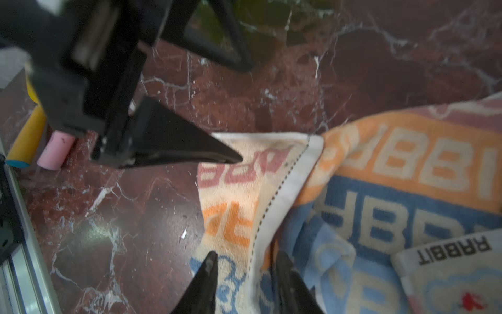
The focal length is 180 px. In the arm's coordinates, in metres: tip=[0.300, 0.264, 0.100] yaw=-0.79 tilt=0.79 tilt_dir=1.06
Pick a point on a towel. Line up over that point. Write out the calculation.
Towel: pixel (401, 185)
Going straight down, the gripper lands at: (254, 248)
Error right in the image ~ 0.125 m
Error up in the image ~ 0.044 m
Image right, in the arm's axes = (cos(yaw), sin(yaw)) = (cos(-0.79), sin(-0.79)) = (0.704, -0.710)
Image up, in the arm's axes = (-sin(yaw), cos(yaw)) = (0.710, 0.704)
Move = error right * image right + error up * image up = 0.125 * (0.704, -0.710) + 0.044 * (0.710, 0.704) = (0.119, -0.058) m
Target = tip + move = (0.300, 0.264) + (0.119, -0.058) = (0.419, 0.206) m
Distance to move = sqrt(0.119**2 + (-0.058)**2) = 0.132 m
Lined up before the move (within 0.02 m)? 0.132 >= 0.02, so no
